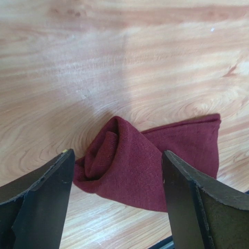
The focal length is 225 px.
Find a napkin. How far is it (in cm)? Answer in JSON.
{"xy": [144, 160], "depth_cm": 20.6}
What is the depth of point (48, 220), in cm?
9.5
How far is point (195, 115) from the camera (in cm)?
25.4
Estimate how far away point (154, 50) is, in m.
0.20
